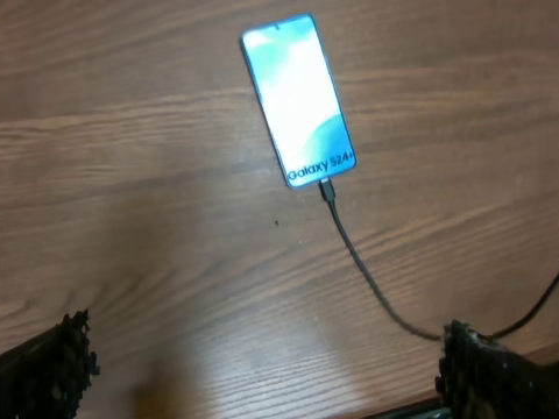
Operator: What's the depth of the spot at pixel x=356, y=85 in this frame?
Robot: Around 15.4 in
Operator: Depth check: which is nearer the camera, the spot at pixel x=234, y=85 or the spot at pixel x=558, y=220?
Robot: The spot at pixel x=234, y=85
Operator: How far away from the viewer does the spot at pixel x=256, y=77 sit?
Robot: Around 14.3 in
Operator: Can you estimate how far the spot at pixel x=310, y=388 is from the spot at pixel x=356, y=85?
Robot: Around 12.8 in
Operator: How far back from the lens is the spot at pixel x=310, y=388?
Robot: Around 16.1 in
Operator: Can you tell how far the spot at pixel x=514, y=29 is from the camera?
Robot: Around 16.5 in
